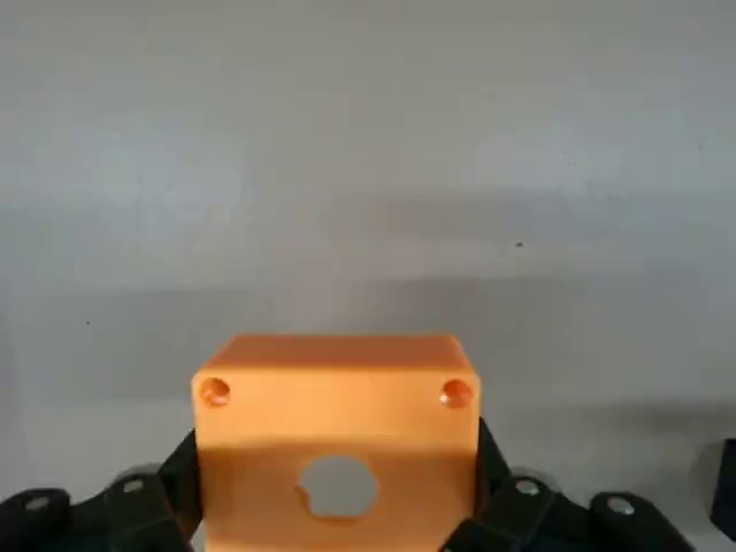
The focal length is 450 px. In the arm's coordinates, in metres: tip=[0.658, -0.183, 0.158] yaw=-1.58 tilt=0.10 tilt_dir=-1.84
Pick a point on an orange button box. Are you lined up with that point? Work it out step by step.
Orange button box: at (338, 431)
Going straight down, the gripper lands at: (340, 320)
Offset right in the image ≈ -0.002 m
Offset up in the image ≈ 0.017 m (measured in the arm's xy plane; from this camera angle, the point appears below the landing spot)
Image right, in the arm's axes = (cos(yaw), sin(yaw)) = (cos(-1.58), sin(-1.58)) = (-0.009, -1.000)
Image up, in the arm's axes = (-sin(yaw), cos(yaw)) = (1.000, -0.009)
Move = offset right * image right + offset up * image up = -0.002 * (-0.009, -1.000) + 0.017 * (1.000, -0.009) = (0.017, 0.002) m
Goal = tip + move = (0.658, -0.183) + (0.017, 0.002) = (0.675, -0.181) m
Distance to move = sqrt(0.017^2 + 0.002^2) = 0.017 m
Lined up (within 0.02 m)? 0.017 < 0.02, so yes
